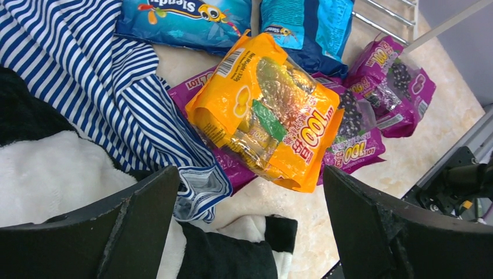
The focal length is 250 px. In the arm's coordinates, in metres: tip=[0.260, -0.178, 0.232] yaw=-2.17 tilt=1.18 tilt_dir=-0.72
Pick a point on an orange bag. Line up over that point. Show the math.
Orange bag: at (264, 110)
Spot straight below the gripper: (212, 192)
Error right in the picture ≈ 0.049 m
Error up in the picture ≈ 0.089 m
Picture right, in the arm's axes = (cos(yaw), sin(yaw)) = (cos(-2.17), sin(-2.17)) = (-0.564, -0.826)
Picture up, in the arm's axes = (-sin(yaw), cos(yaw)) = (0.826, -0.564)
Move = error right × picture right + error up × picture up = 0.049 × (-0.564, -0.826) + 0.089 × (0.826, -0.564) = (0.046, -0.091) m
Target = tip + move = (0.260, -0.178) + (0.046, -0.091) = (0.306, -0.269) m
Length of the move = √(0.046² + (-0.091)²) = 0.102 m
Already lined up (within 0.02 m)? 0.102 ≥ 0.02, so no
